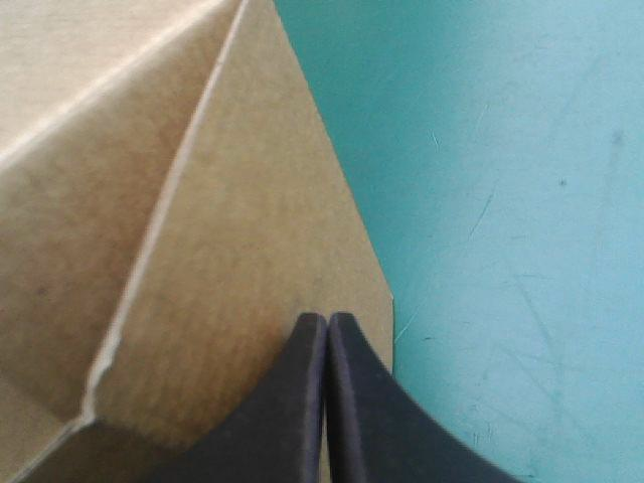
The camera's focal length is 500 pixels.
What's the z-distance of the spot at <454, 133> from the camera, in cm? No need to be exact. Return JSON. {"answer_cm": 30}
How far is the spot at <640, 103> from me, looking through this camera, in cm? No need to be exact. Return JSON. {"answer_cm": 26}
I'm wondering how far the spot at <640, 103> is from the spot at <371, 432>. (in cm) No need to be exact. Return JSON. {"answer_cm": 27}
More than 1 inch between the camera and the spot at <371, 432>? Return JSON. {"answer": true}
